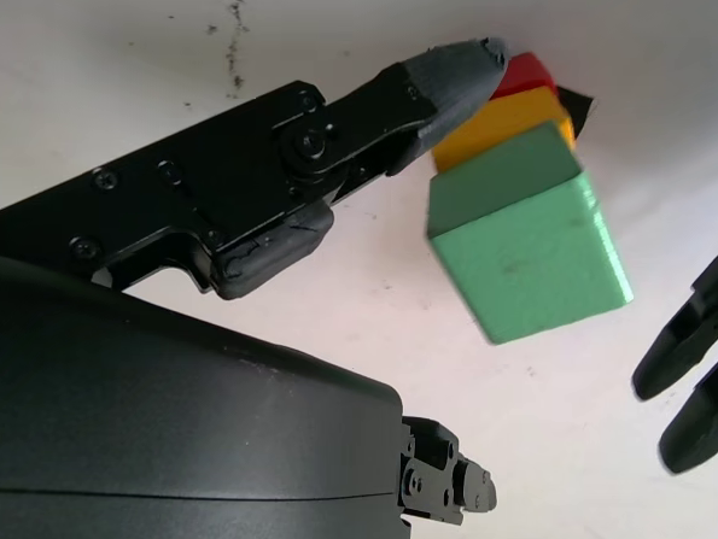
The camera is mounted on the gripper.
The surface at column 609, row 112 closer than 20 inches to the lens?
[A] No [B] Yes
[B] Yes
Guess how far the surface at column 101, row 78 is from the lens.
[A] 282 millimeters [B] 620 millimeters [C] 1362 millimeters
[A] 282 millimeters
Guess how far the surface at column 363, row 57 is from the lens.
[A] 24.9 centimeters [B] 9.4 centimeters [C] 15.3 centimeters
[A] 24.9 centimeters
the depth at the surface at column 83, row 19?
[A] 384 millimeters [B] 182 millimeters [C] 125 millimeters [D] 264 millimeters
[D] 264 millimeters
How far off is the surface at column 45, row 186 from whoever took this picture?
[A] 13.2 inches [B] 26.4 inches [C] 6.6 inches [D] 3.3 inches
[A] 13.2 inches
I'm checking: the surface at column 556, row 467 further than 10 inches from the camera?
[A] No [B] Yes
[B] Yes
